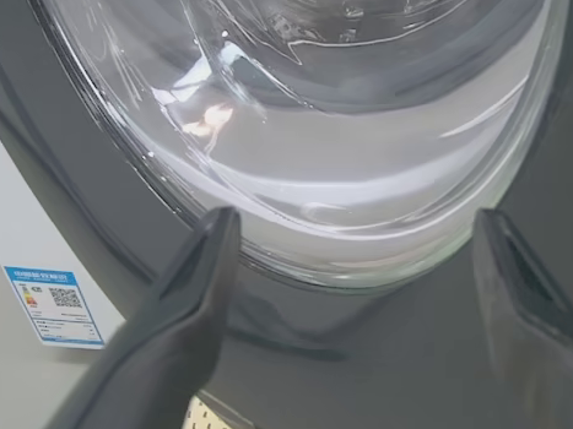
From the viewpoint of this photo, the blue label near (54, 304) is 58.9 centimeters away.
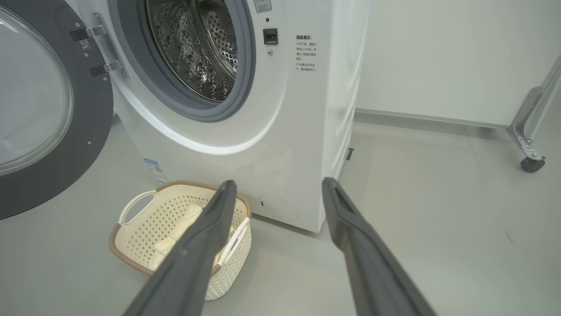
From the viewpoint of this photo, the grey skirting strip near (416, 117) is 92.3 centimeters away.
